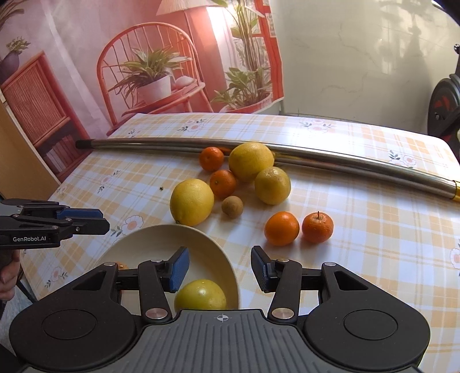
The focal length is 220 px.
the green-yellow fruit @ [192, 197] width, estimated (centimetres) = 5
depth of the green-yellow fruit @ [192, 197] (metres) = 0.25
